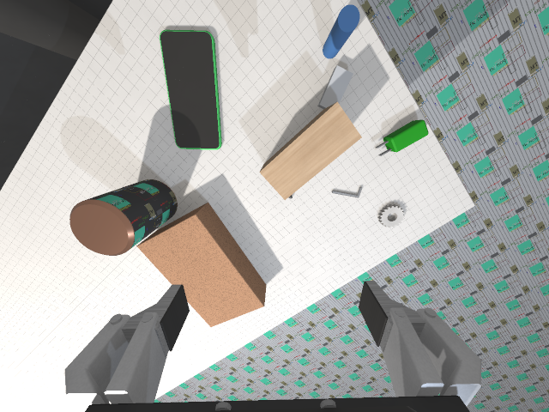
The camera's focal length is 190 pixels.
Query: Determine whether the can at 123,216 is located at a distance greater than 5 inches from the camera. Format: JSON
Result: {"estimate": true}
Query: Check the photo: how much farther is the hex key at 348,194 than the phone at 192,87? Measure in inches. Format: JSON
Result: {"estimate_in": 2.0}
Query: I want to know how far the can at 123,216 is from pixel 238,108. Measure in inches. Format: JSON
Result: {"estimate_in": 7.9}
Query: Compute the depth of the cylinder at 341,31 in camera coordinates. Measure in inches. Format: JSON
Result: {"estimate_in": 7.2}
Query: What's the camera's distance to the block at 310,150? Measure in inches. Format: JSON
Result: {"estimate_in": 8.7}
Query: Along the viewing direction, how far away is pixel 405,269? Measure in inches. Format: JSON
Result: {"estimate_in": 49.0}
